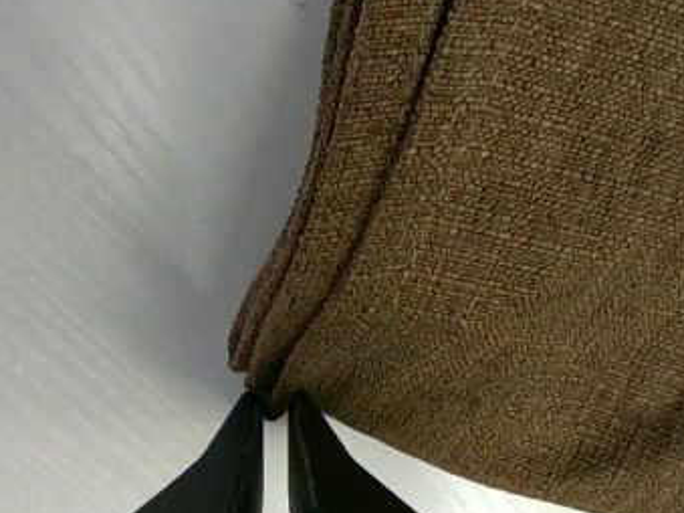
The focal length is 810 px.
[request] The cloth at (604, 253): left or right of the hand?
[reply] Right
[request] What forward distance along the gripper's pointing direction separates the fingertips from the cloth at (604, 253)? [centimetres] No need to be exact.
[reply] About 1 centimetre
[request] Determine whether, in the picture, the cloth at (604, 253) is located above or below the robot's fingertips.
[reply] Above
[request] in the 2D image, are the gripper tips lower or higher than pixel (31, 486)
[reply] Higher
